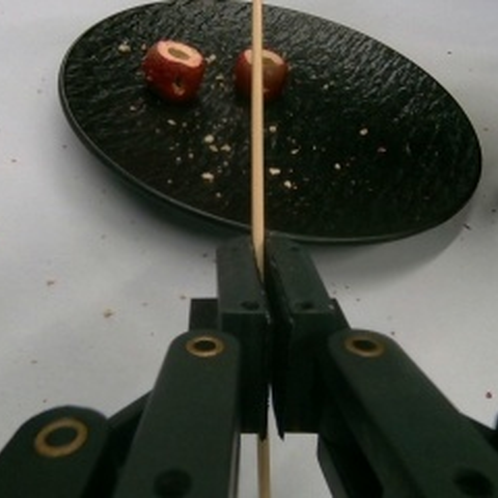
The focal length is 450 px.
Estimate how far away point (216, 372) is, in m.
0.065
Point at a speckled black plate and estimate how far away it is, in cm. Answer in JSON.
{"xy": [374, 150], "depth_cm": 22.5}
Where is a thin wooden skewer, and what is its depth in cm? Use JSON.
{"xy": [258, 247], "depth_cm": 10.2}
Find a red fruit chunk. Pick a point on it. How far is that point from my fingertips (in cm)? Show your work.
Where the fingertips would meet: at (250, 279), depth ~ 11.4 cm
Red fruit chunk: at (173, 65), depth ~ 21.2 cm
Forward = object depth - fingertip depth = 21.2 - 11.4 = 9.8 cm
Right of the fingertips ~ -2.8 cm
Down from the fingertips ~ -9.4 cm
Straight-line distance = sqrt(forward**2 + right**2 + down**2) = sqrt(9.8**2 + (-2.8)**2 + (-9.4)**2) = 13.9 cm
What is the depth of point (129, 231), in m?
0.180
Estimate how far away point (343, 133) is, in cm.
23.3
